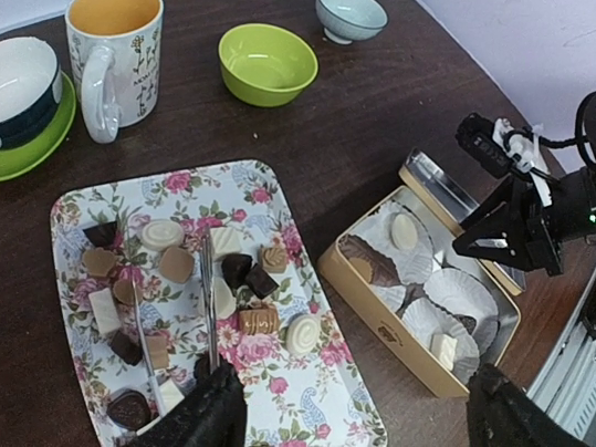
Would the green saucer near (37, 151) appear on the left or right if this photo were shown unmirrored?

left

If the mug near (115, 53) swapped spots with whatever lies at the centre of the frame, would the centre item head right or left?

left

